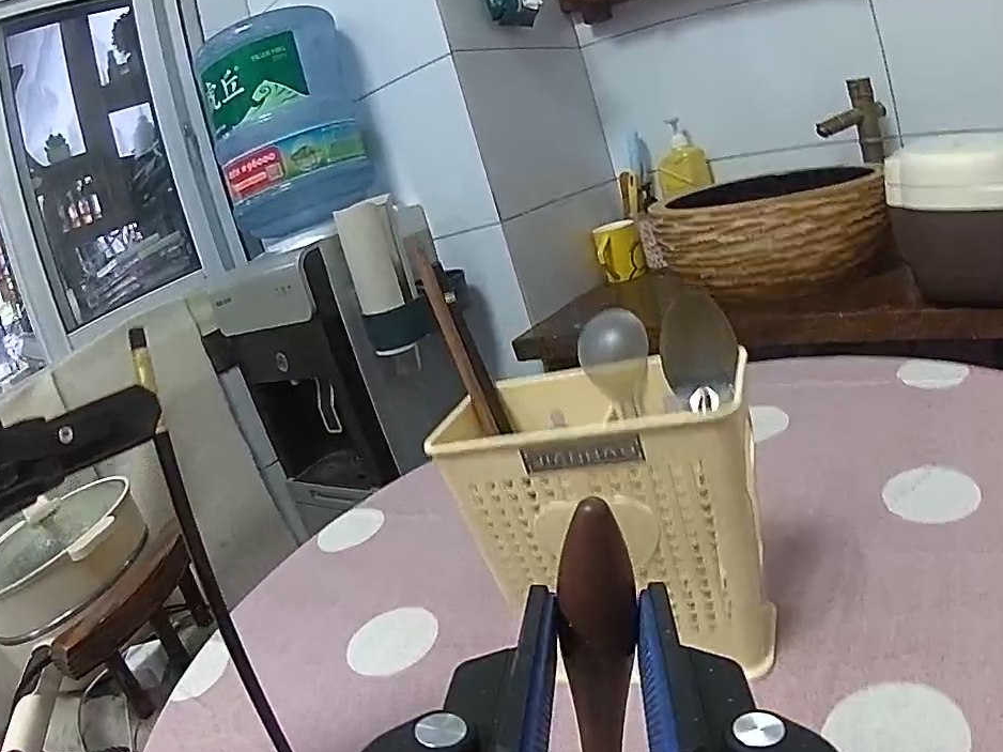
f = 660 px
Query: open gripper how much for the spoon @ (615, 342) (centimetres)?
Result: 3.3 cm or so.
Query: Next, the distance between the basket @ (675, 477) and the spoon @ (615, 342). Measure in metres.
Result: Around 0.084 m.
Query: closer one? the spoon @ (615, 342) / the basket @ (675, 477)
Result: Should be the basket.
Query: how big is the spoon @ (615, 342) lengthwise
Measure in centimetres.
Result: 4.6 cm end to end.
